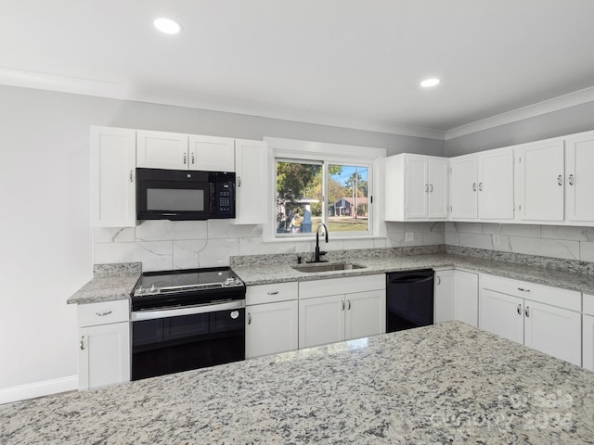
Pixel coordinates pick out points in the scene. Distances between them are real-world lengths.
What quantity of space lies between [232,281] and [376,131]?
2.49m

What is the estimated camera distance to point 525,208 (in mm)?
2879

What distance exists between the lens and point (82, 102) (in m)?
2.54

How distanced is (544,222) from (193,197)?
3066 mm

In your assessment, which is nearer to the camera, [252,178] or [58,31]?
[58,31]

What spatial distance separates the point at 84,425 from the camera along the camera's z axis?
0.70 m

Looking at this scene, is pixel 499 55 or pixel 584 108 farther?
pixel 584 108

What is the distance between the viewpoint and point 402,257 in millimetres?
3754

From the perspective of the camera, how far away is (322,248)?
11.3 ft

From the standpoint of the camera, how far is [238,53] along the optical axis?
2076mm

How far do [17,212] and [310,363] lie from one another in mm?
2674

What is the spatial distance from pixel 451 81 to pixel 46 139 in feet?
10.8

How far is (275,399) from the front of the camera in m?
0.81

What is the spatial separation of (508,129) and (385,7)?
8.25 feet

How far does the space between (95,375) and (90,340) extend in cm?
24

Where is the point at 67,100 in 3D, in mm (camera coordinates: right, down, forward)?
(-1868, -993, 2506)

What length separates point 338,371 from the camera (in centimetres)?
95

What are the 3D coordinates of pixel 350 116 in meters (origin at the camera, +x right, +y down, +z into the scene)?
(0.60, -1.19, 3.44)

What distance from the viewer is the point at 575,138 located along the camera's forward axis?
251cm

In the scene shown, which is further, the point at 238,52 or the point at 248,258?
the point at 248,258

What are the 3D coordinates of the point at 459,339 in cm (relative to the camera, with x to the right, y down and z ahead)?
(63, 45, 119)
